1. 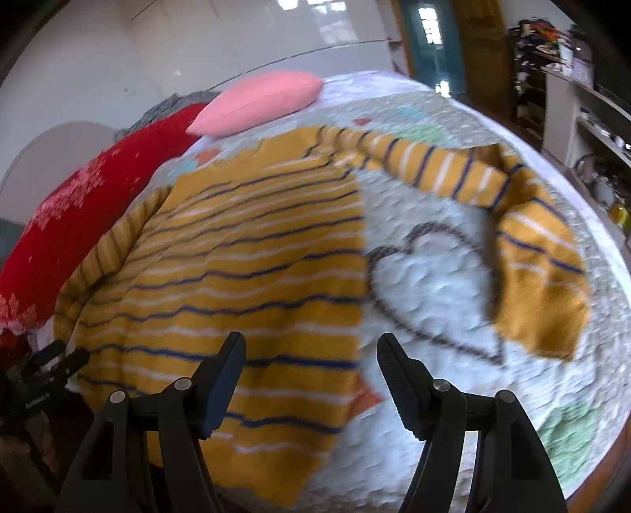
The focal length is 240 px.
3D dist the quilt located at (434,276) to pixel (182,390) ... 20 cm.
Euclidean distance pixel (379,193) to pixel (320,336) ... 19 cm.
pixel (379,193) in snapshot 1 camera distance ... 28 cm.
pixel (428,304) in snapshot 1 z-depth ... 18 cm.
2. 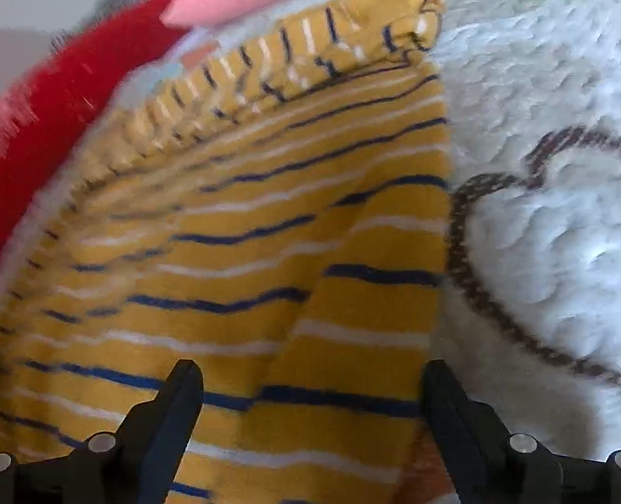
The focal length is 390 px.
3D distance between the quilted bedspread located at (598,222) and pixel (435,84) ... 11 cm.
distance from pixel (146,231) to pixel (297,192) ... 11 cm.
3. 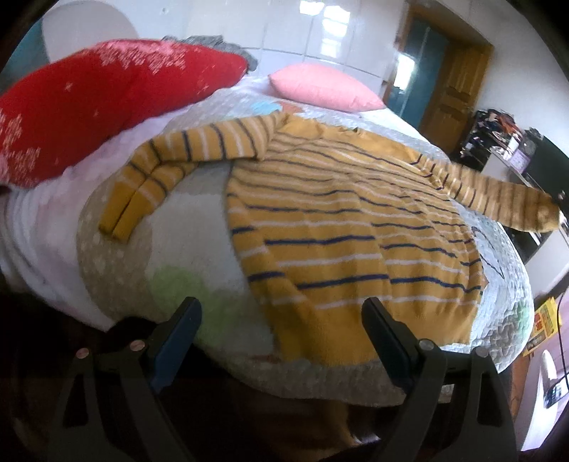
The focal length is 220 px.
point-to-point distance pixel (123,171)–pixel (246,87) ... 87 cm.
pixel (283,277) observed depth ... 16 cm.
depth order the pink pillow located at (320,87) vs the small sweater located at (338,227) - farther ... The pink pillow.
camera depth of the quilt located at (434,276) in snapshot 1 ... 19 cm.
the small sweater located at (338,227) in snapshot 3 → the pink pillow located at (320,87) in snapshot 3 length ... 63 cm.
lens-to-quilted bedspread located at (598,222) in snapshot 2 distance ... 11 cm.
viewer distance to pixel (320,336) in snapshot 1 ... 17 cm.
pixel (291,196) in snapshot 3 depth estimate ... 24 cm.
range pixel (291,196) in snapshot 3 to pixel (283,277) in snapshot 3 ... 11 cm.
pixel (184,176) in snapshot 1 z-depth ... 44 cm.
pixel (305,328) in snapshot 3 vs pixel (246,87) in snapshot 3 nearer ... Pixel (305,328) in snapshot 3.
